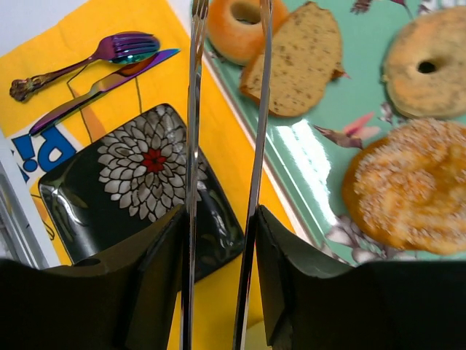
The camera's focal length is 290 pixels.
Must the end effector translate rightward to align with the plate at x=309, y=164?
yes
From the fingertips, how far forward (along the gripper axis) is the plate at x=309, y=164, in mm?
~137 mm
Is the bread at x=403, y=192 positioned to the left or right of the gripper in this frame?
right
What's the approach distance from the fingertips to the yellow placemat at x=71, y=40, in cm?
~27.8 cm
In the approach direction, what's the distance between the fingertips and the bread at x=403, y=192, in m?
~0.064 m
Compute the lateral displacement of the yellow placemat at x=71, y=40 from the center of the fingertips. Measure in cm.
left by 20.0 cm
